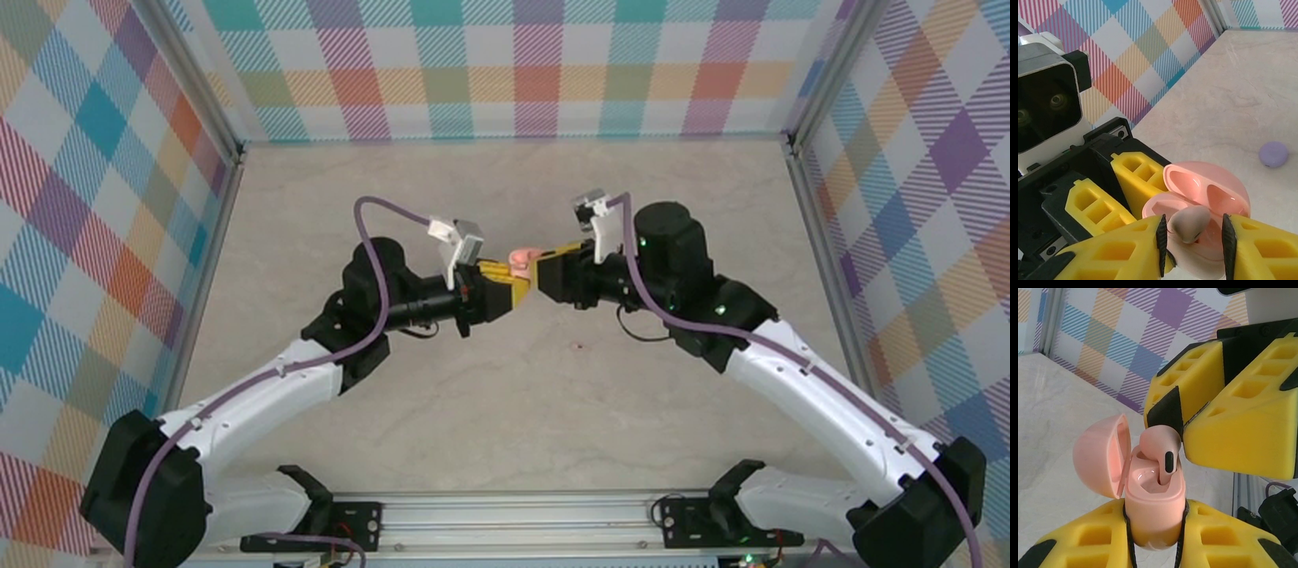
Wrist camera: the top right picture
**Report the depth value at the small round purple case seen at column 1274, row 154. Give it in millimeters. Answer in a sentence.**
The depth of the small round purple case seen at column 1274, row 154 is 399 mm.

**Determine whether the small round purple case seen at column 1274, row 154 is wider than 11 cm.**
no

